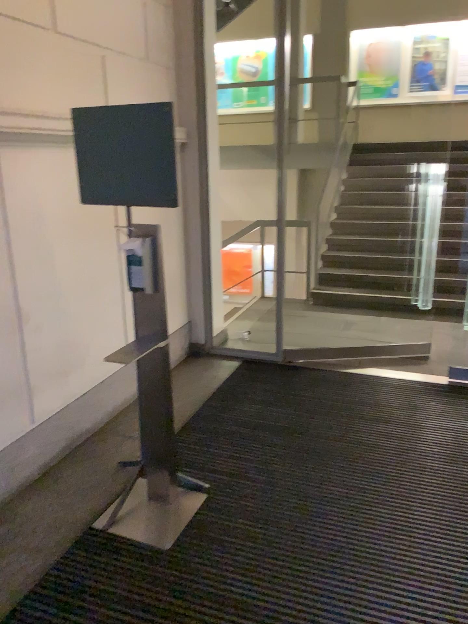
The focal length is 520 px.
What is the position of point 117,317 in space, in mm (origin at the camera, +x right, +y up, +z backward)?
(-749, -76, -3342)

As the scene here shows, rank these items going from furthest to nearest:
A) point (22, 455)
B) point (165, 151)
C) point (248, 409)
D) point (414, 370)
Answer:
point (414, 370), point (248, 409), point (22, 455), point (165, 151)

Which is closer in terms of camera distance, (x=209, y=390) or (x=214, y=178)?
(x=209, y=390)

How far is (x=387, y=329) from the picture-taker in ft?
14.2

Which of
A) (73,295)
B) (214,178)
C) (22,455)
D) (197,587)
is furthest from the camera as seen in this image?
(214,178)

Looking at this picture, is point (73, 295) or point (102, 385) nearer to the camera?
point (73, 295)

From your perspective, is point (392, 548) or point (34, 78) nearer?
point (392, 548)

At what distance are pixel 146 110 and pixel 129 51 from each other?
1.33 meters

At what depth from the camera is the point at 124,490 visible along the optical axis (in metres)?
2.54

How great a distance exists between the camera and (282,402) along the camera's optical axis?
3541 mm

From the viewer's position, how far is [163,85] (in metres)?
3.64

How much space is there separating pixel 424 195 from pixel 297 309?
142 centimetres

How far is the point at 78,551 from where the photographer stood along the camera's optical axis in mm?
2191

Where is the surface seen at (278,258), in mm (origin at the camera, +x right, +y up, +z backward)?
(349, 364, -4035)

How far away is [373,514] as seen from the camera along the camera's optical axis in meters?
2.40

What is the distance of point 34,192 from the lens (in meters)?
2.50

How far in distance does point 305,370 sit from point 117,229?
183 centimetres

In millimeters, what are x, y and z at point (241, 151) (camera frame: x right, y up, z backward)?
(67, 1242, -4176)

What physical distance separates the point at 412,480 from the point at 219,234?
2609 millimetres

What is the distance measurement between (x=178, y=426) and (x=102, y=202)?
5.07ft

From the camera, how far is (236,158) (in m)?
4.19

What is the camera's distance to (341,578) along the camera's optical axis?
2041 mm

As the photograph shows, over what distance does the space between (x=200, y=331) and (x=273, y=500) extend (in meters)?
2.12
